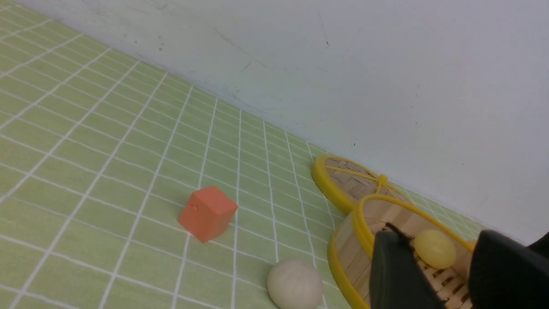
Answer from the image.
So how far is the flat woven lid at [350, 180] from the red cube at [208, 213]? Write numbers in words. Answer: Thirty-six centimetres.
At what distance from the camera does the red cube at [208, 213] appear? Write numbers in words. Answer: Thirty-eight centimetres.
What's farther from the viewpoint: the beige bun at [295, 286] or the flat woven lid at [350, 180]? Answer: The flat woven lid.
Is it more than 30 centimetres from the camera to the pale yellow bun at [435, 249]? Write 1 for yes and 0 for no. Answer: 1
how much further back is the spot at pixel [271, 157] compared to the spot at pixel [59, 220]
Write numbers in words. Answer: Thirty-five centimetres.
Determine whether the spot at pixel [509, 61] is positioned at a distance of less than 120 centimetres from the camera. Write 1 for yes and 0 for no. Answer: 1
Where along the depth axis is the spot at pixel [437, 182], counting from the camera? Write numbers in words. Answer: Ninety-two centimetres.
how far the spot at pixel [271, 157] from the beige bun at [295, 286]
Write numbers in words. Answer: Thirty-four centimetres.
